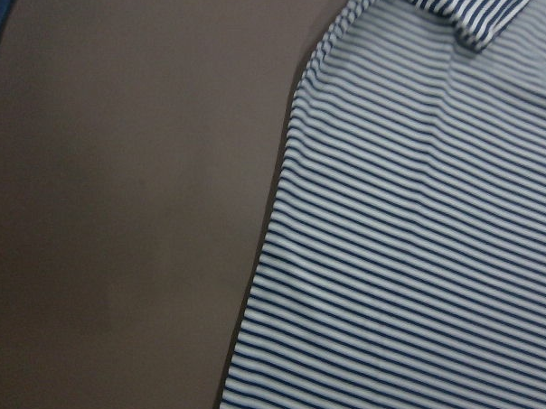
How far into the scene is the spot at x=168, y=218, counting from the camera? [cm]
It's about 24.2 centimetres away.
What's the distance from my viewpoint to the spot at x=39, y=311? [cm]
Roughly 22.2 centimetres from the viewpoint.
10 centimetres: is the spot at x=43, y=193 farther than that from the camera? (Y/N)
Y
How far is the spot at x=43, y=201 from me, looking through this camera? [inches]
Its depth is about 9.1 inches.
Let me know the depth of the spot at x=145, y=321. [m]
Estimated at 0.231 metres.
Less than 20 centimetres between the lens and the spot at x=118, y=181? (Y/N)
N
